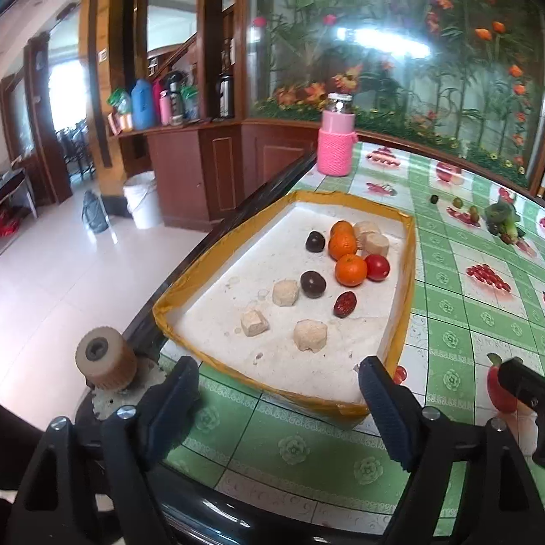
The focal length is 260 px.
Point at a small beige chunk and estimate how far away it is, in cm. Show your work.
Position in the image: (310, 334)
Edge pixels: (293, 333), (326, 337)
Size in pixels = sqrt((326 - 293)^2 + (337 - 333)^2) = 33 px
Real size ≈ 2.7 cm
Depth = focal length * real size / size in pixels = 260 * 2.7 / 33 = 21.3 cm
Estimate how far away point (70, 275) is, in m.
1.364
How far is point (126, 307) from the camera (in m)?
1.194
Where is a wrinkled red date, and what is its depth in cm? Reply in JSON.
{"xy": [345, 303], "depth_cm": 23.8}
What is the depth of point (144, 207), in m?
1.619
